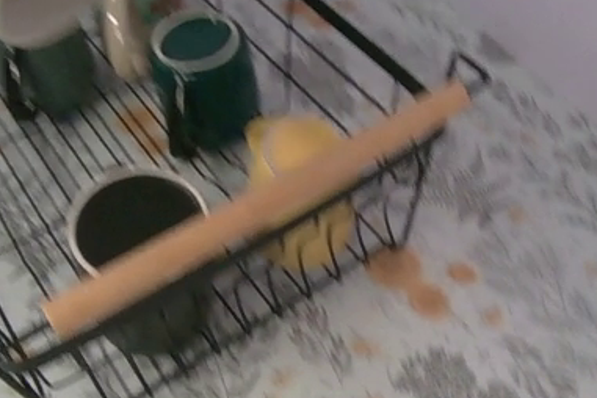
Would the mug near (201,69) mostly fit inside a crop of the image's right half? no
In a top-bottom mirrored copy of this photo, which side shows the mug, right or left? left
